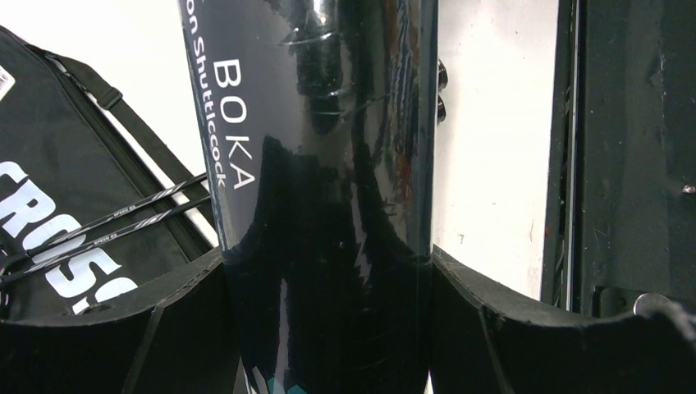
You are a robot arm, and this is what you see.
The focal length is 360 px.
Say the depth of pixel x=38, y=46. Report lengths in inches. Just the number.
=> 15.2
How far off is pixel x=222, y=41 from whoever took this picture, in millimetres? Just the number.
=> 74
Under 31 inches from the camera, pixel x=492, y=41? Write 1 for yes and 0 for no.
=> 1
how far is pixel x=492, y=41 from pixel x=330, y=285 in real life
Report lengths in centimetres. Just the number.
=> 34.4
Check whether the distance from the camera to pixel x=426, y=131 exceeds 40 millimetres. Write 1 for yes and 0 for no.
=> 1
